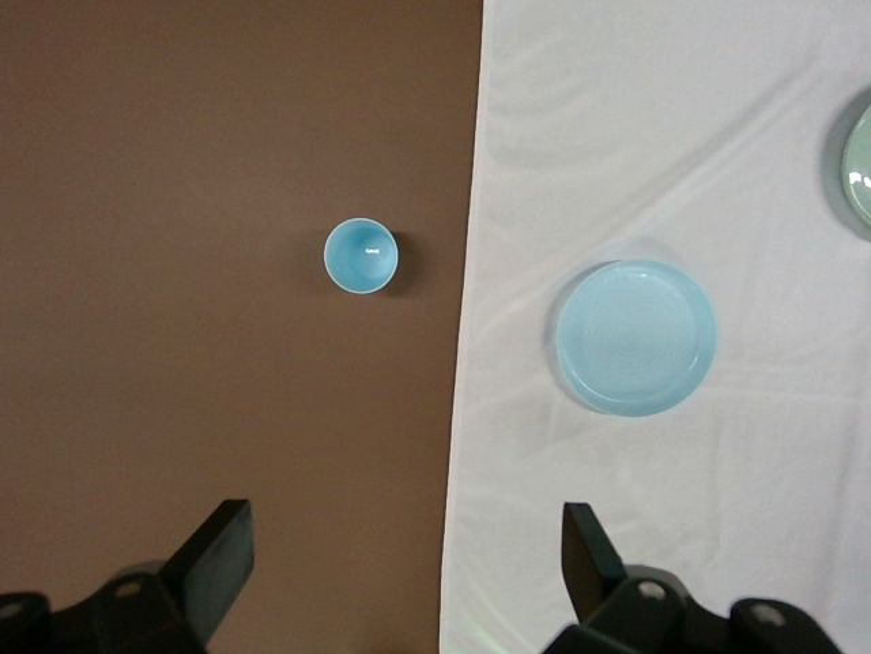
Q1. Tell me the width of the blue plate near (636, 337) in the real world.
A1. The blue plate near (636, 337) is roughly 188 mm across.

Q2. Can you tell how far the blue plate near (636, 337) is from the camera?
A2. The range from the camera to the blue plate near (636, 337) is 616 mm.

